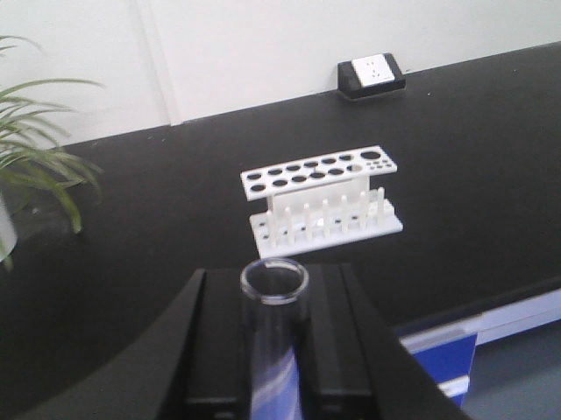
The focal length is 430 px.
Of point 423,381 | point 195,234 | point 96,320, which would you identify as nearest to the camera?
point 423,381

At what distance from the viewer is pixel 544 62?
3.746 feet

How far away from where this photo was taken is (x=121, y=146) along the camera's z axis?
100.3 cm

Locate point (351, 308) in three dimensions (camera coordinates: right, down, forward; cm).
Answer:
(1.9, 2.7, 9.8)

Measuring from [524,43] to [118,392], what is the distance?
4.788ft

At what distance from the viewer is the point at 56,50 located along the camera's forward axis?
93.1cm

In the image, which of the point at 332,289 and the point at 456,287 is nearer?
the point at 332,289

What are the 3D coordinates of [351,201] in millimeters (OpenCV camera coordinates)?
(122, 15, 643)

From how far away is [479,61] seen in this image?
1201 mm

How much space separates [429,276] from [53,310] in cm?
50.5

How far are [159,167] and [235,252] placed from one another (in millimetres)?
341

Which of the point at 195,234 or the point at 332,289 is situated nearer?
the point at 332,289

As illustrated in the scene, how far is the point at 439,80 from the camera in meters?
1.117

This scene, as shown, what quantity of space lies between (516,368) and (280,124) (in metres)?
1.044

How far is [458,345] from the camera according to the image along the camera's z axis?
0.617m

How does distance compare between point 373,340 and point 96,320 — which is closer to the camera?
point 373,340

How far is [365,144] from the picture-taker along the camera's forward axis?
88.3 cm

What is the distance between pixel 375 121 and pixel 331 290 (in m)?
0.909

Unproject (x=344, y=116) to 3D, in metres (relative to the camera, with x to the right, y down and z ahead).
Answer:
(0.175, -0.176, 1.004)

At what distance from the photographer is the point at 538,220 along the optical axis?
0.633 m

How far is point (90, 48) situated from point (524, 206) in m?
0.898

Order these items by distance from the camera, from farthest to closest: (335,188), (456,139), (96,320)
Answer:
(456,139), (335,188), (96,320)

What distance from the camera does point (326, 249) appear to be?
627 mm
